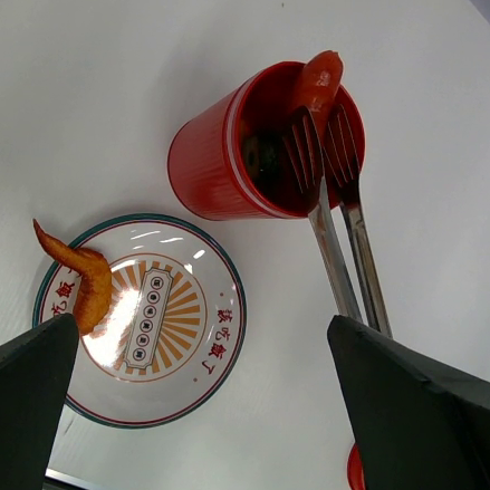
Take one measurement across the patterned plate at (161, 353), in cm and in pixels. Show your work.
Real size ≈ 19.8 cm
Edge pixels: (154, 425), (159, 215)
Apparent size = √((159 − 154)² + (425 − 215)²) = 210 px
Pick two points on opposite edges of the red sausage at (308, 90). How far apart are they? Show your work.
Real size ≈ 2.7 cm
Edge pixels: (295, 87), (334, 98)
Apparent size = √((334 − 295)² + (98 − 87)²) = 41 px
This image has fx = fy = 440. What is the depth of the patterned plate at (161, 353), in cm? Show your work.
Depth = focal length × real size / apparent size = 440 × 19.8 / 210 = 41.5 cm
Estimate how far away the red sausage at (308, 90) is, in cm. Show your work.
Depth = focal length × real size / apparent size = 440 × 2.7 / 41 = 29.0 cm
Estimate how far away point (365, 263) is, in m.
0.301
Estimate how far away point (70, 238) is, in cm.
39.2
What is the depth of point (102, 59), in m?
0.391
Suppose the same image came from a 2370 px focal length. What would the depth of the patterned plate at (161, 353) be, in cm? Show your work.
Depth = focal length × real size / apparent size = 2370 × 19.8 / 210 = 223.5 cm
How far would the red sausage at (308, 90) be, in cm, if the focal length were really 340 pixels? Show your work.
Depth = focal length × real size / apparent size = 340 × 2.7 / 41 = 22.4 cm
